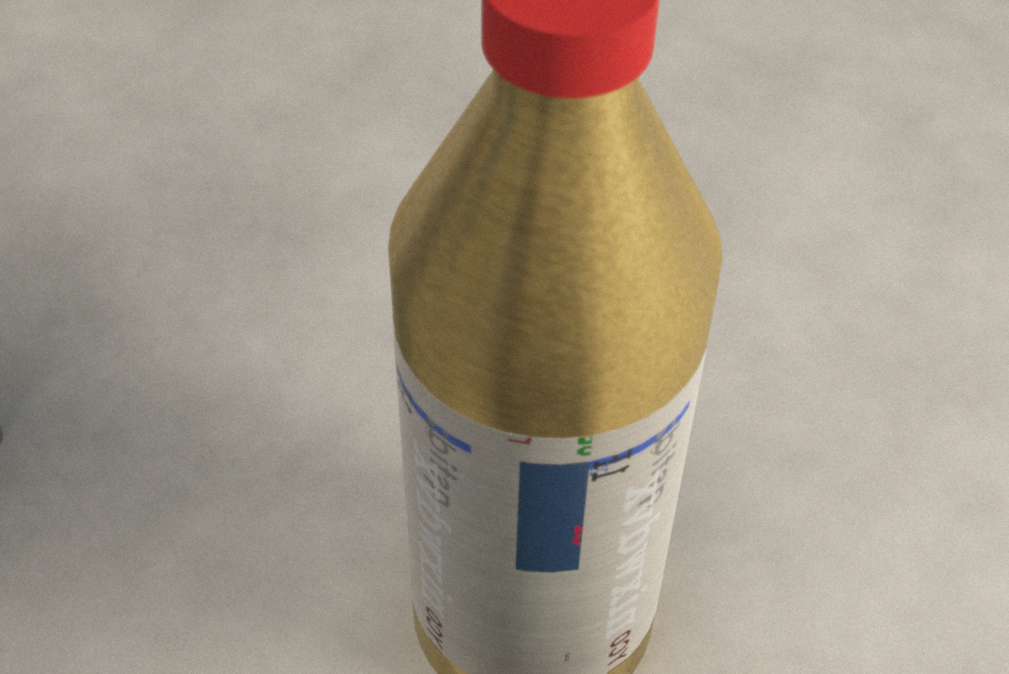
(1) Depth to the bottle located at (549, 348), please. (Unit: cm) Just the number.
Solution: 26.1
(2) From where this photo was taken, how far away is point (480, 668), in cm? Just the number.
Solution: 35.8
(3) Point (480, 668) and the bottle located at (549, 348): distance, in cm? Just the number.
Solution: 12.8
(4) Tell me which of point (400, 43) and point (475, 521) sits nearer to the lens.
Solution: point (475, 521)
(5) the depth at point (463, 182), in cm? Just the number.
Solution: 25.8
